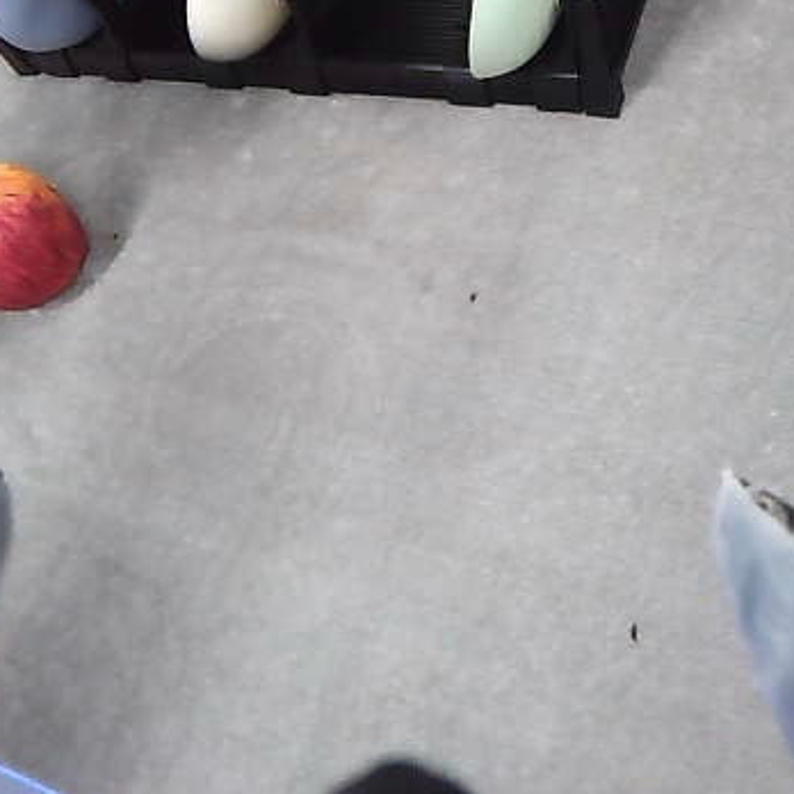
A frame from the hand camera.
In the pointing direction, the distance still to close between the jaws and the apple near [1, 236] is 37.2 centimeters.
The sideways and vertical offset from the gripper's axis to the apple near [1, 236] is 19.0 centimeters to the left and 8.3 centimeters down.
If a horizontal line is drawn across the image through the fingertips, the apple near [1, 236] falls above it.
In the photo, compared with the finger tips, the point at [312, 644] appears lower.
